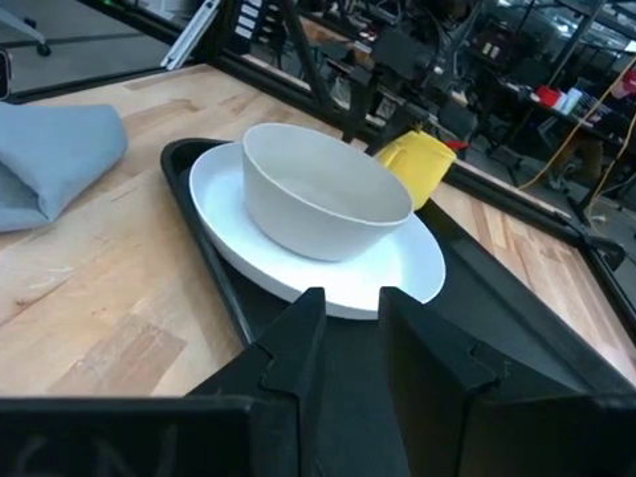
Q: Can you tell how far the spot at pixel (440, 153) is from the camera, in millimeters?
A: 508mm
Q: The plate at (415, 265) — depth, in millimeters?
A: 430mm
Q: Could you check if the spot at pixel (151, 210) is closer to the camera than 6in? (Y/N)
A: N
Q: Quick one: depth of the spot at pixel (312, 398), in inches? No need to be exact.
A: 3in
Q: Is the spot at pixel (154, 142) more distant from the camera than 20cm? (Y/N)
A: Y
